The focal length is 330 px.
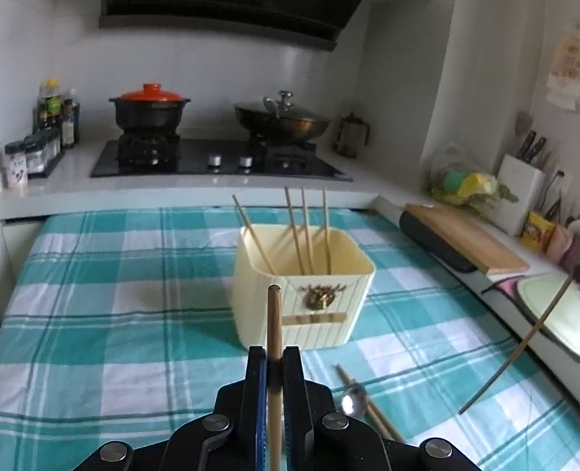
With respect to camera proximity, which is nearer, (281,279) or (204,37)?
(281,279)

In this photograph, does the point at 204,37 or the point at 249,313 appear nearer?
the point at 249,313

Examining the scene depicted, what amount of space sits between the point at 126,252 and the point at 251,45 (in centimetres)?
98.8

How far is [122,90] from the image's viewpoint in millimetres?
1034

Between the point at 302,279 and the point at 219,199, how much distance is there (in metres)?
0.471

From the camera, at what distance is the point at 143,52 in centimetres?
100.1

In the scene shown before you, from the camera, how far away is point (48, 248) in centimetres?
51.8

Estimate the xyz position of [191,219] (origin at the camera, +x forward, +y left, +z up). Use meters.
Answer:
(0.713, 0.217, 0.038)

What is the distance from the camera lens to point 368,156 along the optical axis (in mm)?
1342

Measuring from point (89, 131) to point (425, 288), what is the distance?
3.977 feet

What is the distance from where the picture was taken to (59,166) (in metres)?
0.760

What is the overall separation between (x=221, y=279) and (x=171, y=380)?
22.4 cm

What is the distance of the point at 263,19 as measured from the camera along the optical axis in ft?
3.374

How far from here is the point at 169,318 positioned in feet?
1.436

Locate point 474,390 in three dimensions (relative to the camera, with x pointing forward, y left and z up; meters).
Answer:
(0.408, -0.285, -0.224)

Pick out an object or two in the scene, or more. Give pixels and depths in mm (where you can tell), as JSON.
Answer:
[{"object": "pale bamboo chopstick", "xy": [274, 400]}, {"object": "cream ribbed utensil holder", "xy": [306, 293], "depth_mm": 380}, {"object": "black gas hob", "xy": [214, 158], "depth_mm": 874}, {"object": "lidded wok", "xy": [283, 121], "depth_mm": 941}, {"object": "orange lid", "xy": [151, 94], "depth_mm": 842}, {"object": "metal spoon", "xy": [353, 400], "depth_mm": 351}]

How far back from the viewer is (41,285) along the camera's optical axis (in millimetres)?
426

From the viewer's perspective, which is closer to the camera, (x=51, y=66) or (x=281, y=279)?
(x=281, y=279)
